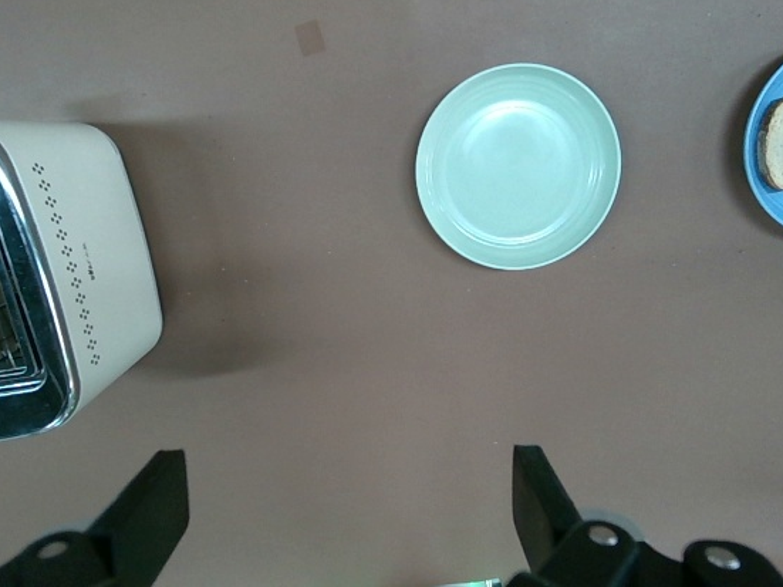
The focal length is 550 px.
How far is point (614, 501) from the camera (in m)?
0.629
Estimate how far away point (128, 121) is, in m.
0.554
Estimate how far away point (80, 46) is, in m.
0.540
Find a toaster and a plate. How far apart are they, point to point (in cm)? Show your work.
Toaster: at (44, 299), depth ~ 40.6 cm
Plate: at (517, 161), depth ~ 54.7 cm
Difference in the image plane ~ 40.4 cm
Depth difference = 54.7 - 40.6 = 14.1 cm
Total distance = sqrt(difference in the image plane**2 + depth difference**2) = sqrt(40.4**2 + 14.1**2) = 42.8 cm
